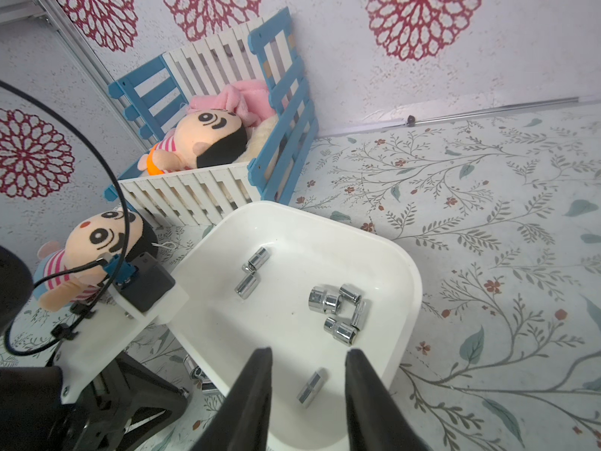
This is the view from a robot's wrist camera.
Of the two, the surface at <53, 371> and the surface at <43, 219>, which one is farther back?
Probably the surface at <43, 219>.
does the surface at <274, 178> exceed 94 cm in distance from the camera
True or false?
False
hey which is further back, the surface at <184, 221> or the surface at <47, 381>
Farther: the surface at <184, 221>
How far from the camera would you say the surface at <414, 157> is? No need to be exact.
About 39 cm.
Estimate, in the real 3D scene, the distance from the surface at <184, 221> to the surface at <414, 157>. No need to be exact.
approx 41 cm
